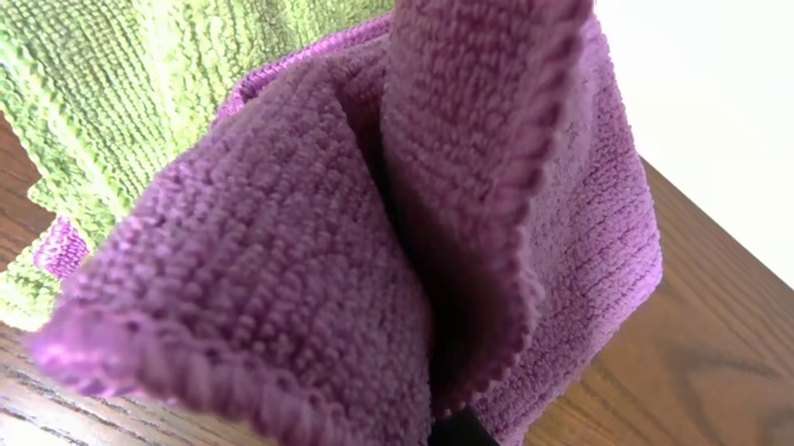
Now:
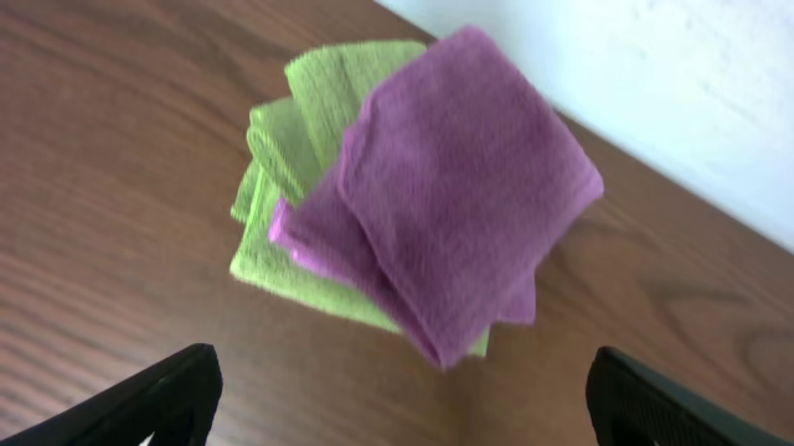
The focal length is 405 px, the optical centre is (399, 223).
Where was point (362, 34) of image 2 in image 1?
out of view
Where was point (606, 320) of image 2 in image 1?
[614, 396]
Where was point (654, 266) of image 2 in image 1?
[677, 325]
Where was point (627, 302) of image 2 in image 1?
[642, 373]
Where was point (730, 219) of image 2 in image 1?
[764, 270]
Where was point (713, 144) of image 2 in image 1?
[770, 174]
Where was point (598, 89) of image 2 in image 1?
[638, 81]
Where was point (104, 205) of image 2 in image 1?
out of view
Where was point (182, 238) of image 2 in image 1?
out of view
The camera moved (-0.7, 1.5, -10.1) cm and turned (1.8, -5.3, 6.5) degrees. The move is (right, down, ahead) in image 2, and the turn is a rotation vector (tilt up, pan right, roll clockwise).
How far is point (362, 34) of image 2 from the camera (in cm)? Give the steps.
Same point in image 1: out of view, so can't triangulate
Depth by eye ~ 30.7 cm
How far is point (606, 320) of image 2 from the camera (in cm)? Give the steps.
Same point in image 1: (614, 396)
Lens distortion: small
With the camera's turn undone = (614, 396) rotated by (-1.8, 5.3, -6.5) degrees = (689, 392)
Shift in x = 689 - 606 = 83 px
Pixels from centre = 689 - 399 = 290 px
Depth = (focal length * move right - pixels from centre * move ahead) / shift = (405 * (-0.7) - 290 * (-10.1)) / 83 = (-283.5 - (-2929)) / 83 = 2645.5 / 83 = 31.9 cm
